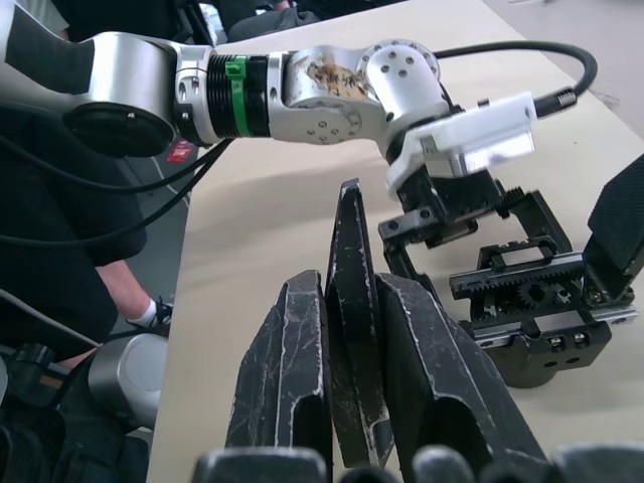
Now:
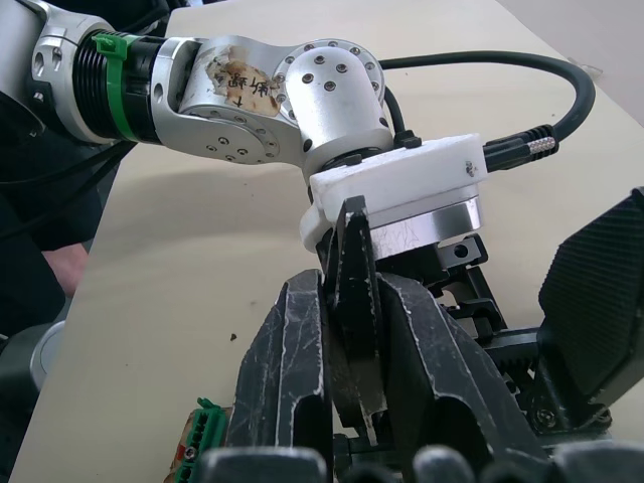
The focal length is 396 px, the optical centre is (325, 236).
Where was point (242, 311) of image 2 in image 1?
hidden
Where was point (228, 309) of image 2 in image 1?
hidden
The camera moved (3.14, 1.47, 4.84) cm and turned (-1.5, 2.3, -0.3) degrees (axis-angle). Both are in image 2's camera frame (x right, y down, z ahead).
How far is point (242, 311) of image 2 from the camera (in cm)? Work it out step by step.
Same point in image 1: hidden, so can't triangulate
Estimated depth: about 20.6 cm
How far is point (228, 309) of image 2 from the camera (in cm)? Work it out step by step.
Same point in image 1: hidden, so can't triangulate
Estimated depth: about 20.8 cm
